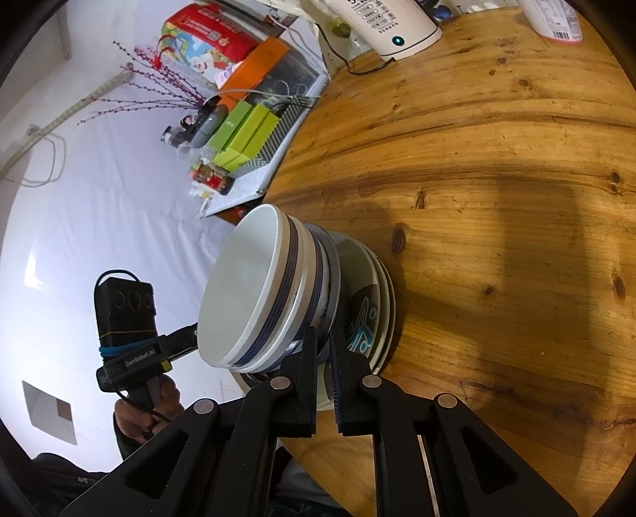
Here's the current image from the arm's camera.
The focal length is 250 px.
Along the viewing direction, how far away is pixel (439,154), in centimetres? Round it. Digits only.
18

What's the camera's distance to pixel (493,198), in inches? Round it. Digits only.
5

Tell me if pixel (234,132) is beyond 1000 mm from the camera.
no

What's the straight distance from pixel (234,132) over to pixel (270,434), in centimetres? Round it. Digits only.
65

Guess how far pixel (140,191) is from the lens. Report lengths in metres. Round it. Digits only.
0.89

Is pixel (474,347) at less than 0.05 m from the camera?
no

